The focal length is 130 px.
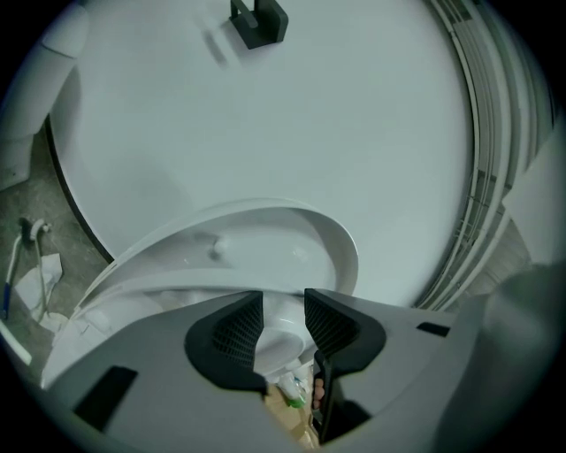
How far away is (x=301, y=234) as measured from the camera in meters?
0.191

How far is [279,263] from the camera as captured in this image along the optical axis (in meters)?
0.193

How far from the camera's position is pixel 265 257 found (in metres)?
0.183

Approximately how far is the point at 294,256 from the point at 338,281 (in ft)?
0.418

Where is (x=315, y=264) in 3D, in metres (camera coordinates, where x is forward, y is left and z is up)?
(0.215, -0.056, -0.065)

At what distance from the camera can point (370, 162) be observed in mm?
265

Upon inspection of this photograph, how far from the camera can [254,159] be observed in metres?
0.200

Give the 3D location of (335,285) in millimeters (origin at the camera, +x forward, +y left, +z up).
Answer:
(252, -111, -123)

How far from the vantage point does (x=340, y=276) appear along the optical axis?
0.243 meters

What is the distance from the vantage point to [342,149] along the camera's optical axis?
24.0 cm

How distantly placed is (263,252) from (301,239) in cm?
5.7

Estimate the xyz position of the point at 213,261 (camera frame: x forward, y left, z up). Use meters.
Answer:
(0.151, 0.084, -0.044)

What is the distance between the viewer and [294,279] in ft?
0.696

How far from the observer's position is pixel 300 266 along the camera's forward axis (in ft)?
0.680
